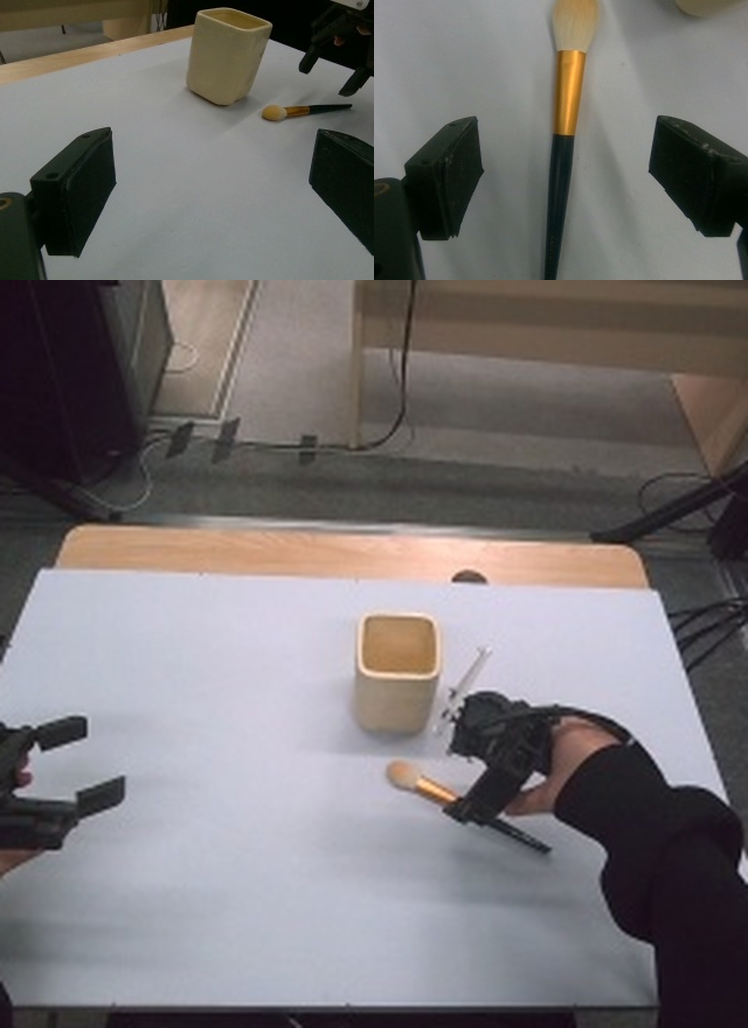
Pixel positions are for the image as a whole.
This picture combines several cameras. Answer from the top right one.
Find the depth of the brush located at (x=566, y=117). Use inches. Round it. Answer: It's about 6in away.
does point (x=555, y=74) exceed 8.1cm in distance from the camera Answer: Yep
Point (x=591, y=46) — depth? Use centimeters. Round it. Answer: Looks like 15cm.
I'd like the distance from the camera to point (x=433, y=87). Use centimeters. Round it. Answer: 15cm.
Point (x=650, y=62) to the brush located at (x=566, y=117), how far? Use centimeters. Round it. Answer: roughly 6cm
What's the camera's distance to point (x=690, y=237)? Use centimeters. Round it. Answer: The camera is 16cm from point (x=690, y=237).
